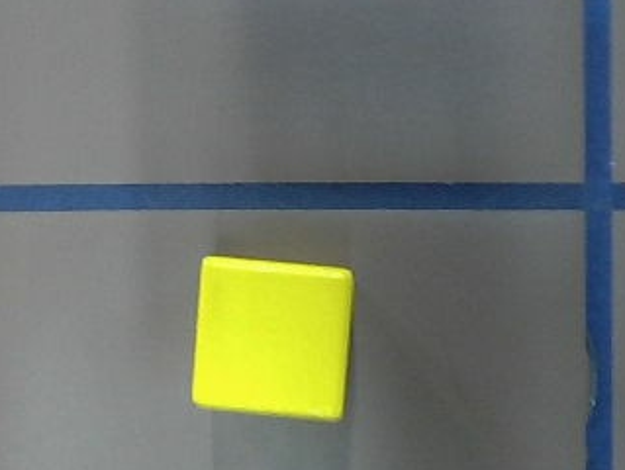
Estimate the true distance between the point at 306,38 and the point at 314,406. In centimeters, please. 13.8 cm
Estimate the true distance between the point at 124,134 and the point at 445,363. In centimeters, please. 14.5 cm
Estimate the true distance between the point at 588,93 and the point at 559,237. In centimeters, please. 5.3 cm
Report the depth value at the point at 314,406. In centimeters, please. 27.9 cm
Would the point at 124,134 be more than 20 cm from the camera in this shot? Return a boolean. true
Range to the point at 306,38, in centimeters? 33.8 cm
